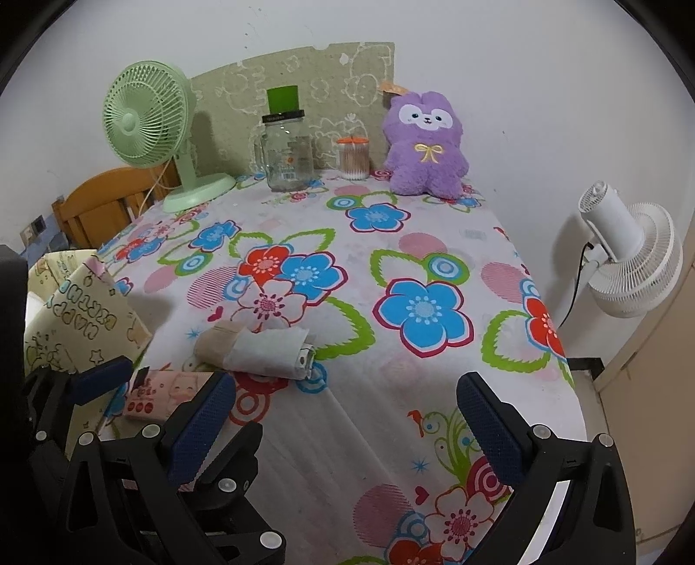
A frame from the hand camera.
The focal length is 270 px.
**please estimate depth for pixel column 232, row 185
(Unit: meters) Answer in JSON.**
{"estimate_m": 0.492}

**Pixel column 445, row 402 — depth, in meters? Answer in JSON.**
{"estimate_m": 0.149}

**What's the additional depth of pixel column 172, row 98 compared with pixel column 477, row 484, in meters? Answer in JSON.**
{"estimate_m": 0.160}

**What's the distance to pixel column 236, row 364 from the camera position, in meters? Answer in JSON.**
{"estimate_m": 0.168}

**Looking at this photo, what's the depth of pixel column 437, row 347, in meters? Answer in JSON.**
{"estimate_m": 0.181}

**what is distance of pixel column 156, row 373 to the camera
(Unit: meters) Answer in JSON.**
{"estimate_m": 0.160}

